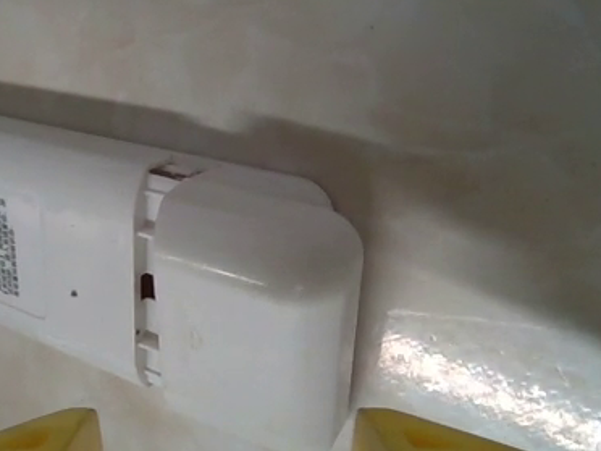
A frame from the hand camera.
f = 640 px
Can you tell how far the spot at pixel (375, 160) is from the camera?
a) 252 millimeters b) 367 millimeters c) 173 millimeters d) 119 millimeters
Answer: d
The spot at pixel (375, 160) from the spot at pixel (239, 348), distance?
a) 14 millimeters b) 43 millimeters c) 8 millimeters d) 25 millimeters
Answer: b
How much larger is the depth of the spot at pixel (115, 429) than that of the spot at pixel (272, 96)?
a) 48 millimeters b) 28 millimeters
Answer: a
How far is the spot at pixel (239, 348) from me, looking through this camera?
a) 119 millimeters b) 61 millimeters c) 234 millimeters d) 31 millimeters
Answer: a
